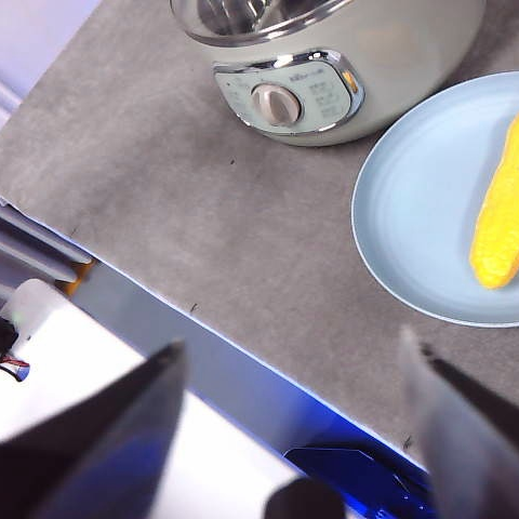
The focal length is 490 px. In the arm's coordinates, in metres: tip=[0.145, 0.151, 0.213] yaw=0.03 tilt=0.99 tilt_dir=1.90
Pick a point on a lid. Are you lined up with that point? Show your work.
Lid: pixel (217, 22)
Spot straight below the gripper: (432, 466)
Gap right in the image ~ -0.105 m
Gap up in the image ~ 0.325 m
Image right, in the arm's axes = (cos(yaw), sin(yaw)) = (cos(0.03), sin(0.03)) = (1.000, 0.030)
Image up, in the arm's axes = (-sin(yaw), cos(yaw)) = (-0.030, 1.000)
Move = gap right * image right + gap up * image up = -0.105 * (1.000, 0.030) + 0.325 * (-0.030, 1.000) = (-0.115, 0.322) m
Target = tip + move = (0.145, 0.151) + (-0.115, 0.322) = (0.030, 0.473) m
Length of the move = sqrt((-0.115)**2 + 0.322**2) = 0.342 m
Lined up (within 0.02 m)? 0.342 >= 0.02, so no
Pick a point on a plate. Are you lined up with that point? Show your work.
Plate: pixel (426, 173)
Spot straight below the gripper: (432, 466)
Gap right in the image ~ 0.027 m
Gap up in the image ~ 0.208 m
Image right, in the arm's axes = (cos(yaw), sin(yaw)) = (cos(0.03), sin(0.03)) = (1.000, 0.030)
Image up, in the arm's axes = (-sin(yaw), cos(yaw)) = (-0.030, 1.000)
Move = gap right * image right + gap up * image up = 0.027 * (1.000, 0.030) + 0.208 * (-0.030, 1.000) = (0.021, 0.209) m
Target = tip + move = (0.145, 0.151) + (0.021, 0.209) = (0.166, 0.360) m
Length of the move = sqrt(0.021**2 + 0.209**2) = 0.210 m
Lined up (within 0.02 m)? 0.210 >= 0.02, so no
